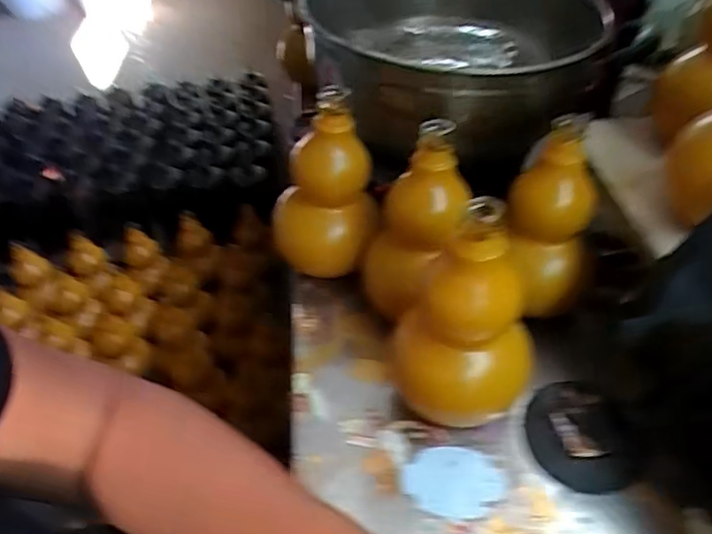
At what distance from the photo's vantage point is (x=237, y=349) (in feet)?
3.473

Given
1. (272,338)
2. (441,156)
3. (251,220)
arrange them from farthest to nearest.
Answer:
(251,220)
(272,338)
(441,156)

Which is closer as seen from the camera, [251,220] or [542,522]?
[542,522]

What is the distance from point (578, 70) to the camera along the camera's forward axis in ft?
1.744

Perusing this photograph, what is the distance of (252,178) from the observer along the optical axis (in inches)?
49.87

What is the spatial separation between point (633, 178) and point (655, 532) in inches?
10.24

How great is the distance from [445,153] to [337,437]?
0.749ft

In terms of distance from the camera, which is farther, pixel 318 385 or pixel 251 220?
pixel 251 220

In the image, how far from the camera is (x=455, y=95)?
0.526 metres

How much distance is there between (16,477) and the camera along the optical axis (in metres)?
0.299

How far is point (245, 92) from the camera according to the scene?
147.5 centimetres

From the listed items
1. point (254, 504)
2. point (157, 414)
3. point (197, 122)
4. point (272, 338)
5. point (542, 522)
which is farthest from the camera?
point (197, 122)

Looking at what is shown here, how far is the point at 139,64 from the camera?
2.202 meters

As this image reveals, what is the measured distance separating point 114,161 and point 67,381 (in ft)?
3.550

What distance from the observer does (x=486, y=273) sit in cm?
37.8

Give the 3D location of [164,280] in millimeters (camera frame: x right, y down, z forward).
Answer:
(-351, 25, 1121)

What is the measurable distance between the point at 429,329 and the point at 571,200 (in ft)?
0.548

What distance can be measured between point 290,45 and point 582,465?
0.622 meters

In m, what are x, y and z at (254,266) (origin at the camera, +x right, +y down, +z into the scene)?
(-0.191, -0.001, 1.148)

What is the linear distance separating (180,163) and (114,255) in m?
0.242

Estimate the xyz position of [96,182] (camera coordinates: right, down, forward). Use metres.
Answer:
(-0.548, -0.179, 1.292)

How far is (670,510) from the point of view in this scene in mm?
418

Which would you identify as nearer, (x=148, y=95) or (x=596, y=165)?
(x=596, y=165)
